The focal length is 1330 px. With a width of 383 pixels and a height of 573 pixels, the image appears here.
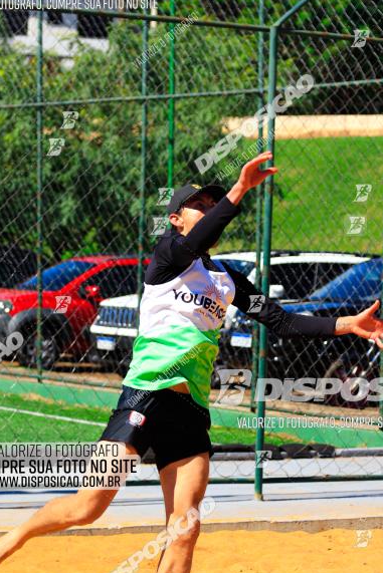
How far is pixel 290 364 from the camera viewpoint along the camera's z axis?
1462 centimetres

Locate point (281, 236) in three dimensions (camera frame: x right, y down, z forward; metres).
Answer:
(2.16, -1.20, 31.64)

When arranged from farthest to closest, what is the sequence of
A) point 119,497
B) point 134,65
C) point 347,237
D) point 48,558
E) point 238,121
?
point 347,237
point 238,121
point 134,65
point 119,497
point 48,558

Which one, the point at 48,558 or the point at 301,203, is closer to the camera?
the point at 48,558

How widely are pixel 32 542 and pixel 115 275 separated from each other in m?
10.7

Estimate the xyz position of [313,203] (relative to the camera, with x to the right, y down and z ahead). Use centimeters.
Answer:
(288, -198, 3145)

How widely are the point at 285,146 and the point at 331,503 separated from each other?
2302cm

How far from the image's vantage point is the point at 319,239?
3306cm

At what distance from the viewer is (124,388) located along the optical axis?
584 cm

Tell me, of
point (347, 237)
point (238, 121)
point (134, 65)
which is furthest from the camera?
point (347, 237)

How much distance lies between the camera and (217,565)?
7461mm

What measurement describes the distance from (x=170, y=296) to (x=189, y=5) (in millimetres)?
11934

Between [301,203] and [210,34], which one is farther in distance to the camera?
[301,203]

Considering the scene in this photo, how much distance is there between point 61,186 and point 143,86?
7.44m

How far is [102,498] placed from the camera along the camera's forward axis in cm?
561

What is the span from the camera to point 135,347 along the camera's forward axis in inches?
233

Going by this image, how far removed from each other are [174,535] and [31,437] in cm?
735

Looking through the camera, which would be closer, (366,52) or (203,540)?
(203,540)

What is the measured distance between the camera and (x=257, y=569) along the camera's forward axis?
734cm

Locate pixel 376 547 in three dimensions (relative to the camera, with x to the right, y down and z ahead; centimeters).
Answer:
(112, 158, 808)

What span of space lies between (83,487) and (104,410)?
9335 millimetres

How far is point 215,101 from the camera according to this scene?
22.7 m

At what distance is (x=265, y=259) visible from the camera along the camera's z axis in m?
9.22
